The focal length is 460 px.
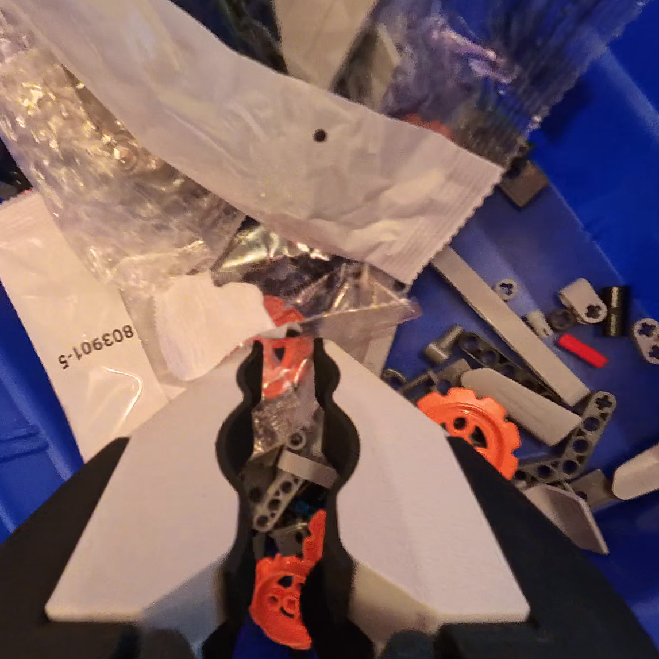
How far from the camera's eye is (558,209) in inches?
6.73

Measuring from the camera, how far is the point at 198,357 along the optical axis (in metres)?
0.141

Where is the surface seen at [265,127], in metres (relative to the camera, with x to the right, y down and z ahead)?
(-0.015, -0.043, 0.107)

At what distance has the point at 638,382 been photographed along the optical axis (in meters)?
0.165

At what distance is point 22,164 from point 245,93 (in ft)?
0.278

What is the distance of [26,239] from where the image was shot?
0.526ft

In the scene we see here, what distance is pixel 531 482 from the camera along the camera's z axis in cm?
16.3

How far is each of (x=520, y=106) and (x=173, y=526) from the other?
106mm

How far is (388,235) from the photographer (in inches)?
5.14

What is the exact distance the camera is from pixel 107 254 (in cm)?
14.7

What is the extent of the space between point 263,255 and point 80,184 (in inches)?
2.27

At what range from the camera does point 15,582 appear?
58 mm

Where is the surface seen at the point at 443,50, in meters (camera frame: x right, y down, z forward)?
(0.022, -0.054, 0.103)

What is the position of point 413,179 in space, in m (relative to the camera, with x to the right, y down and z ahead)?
(0.019, -0.034, 0.117)

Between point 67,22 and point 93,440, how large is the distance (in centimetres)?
11.4

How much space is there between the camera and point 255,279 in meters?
0.141
